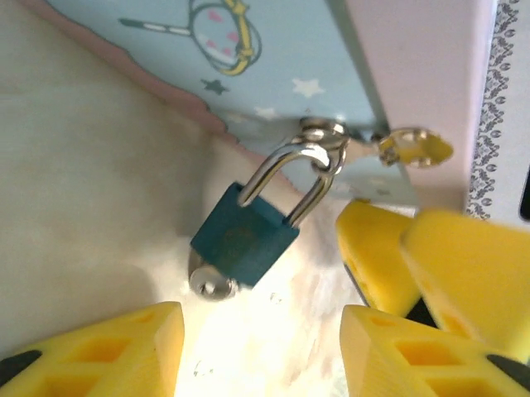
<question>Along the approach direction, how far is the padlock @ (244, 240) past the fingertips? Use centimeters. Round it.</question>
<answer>1 cm ahead.</answer>
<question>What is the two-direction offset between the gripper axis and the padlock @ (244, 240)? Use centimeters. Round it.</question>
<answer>Go 1 cm left and 2 cm up.</answer>
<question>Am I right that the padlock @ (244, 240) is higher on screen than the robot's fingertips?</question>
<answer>Yes.</answer>
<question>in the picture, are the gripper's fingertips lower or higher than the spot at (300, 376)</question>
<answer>The gripper's fingertips are higher in the picture.</answer>
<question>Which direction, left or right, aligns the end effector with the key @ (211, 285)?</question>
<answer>From what I can see, left.</answer>
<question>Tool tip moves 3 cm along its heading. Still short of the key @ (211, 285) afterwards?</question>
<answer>No</answer>
